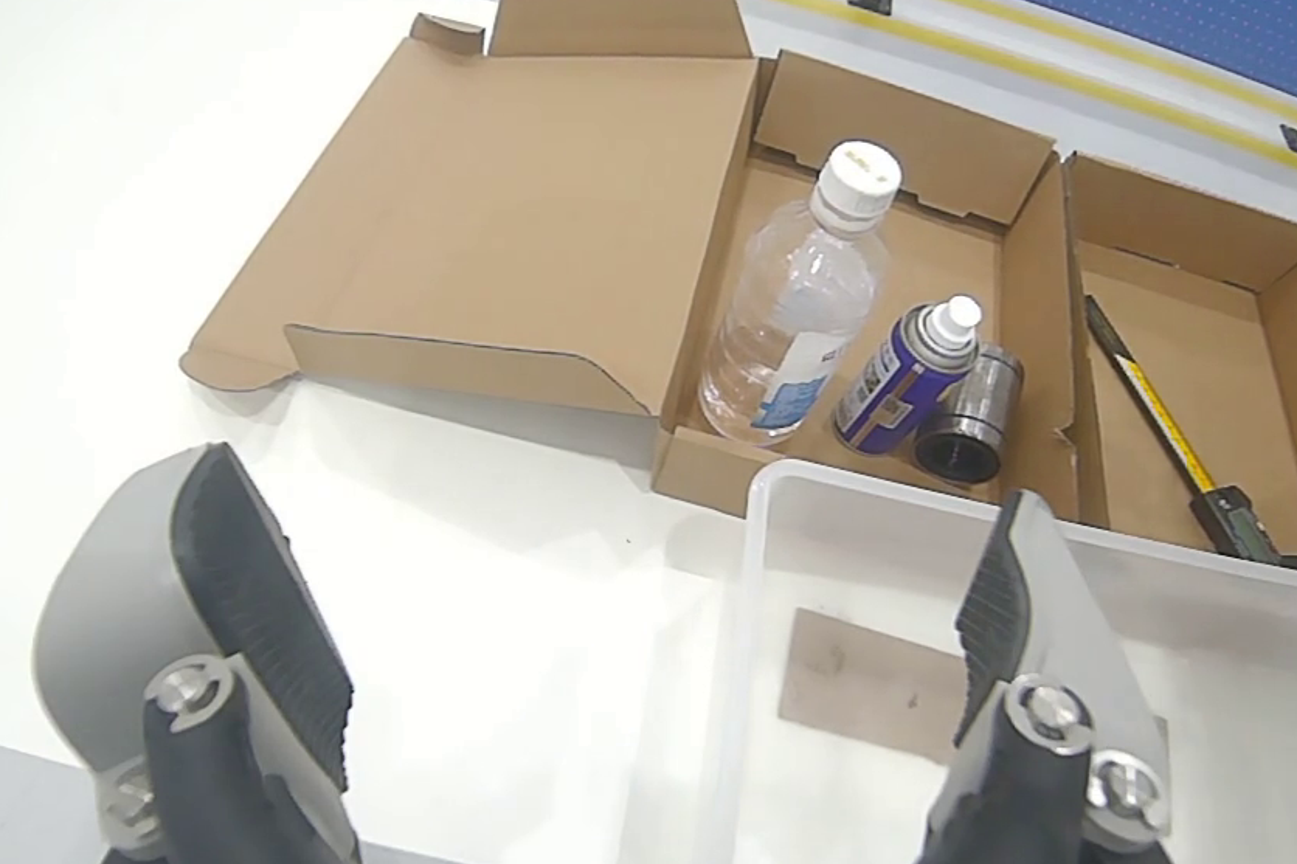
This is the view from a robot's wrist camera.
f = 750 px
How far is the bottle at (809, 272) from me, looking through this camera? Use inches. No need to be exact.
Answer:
13 inches.
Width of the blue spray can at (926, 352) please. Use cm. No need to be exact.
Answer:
4 centimeters.
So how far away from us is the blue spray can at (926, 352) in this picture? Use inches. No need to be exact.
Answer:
14 inches.
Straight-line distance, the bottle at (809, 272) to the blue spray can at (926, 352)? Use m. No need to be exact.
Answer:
0.09 meters.
